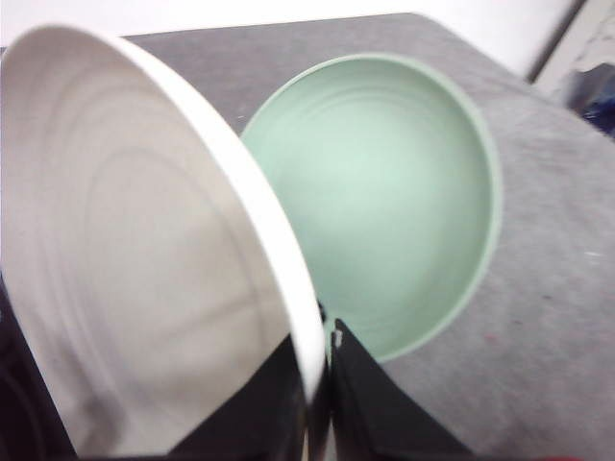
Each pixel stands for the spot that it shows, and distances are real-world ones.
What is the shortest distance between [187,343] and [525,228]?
0.424m

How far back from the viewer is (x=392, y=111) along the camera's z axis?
0.296 meters

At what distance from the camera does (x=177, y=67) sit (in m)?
0.538

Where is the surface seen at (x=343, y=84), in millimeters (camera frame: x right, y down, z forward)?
(17, -104, 313)

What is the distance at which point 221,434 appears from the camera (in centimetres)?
7.2

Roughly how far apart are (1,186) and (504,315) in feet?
1.243

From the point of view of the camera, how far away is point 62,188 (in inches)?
7.47

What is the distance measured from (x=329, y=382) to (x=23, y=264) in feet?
0.618

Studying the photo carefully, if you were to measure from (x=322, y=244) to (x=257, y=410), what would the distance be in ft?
0.790

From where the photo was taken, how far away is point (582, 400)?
1.153ft

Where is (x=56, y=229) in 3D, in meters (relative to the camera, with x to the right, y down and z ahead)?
(-0.123, 0.000, 0.204)

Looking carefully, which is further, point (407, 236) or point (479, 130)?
point (407, 236)

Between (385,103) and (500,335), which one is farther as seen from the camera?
(500,335)

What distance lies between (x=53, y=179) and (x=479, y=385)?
315mm

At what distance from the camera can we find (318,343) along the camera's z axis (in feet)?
0.320

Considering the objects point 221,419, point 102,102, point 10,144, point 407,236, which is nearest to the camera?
point 221,419

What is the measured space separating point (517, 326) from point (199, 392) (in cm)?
31.2

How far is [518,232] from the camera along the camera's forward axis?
476mm

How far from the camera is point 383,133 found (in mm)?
300

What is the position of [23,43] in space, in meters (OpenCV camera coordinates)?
(-0.096, -0.060, 0.141)

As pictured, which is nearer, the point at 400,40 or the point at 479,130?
the point at 479,130

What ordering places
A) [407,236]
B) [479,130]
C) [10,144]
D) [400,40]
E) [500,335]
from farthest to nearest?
[400,40] → [500,335] → [407,236] → [479,130] → [10,144]

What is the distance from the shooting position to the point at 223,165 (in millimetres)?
85
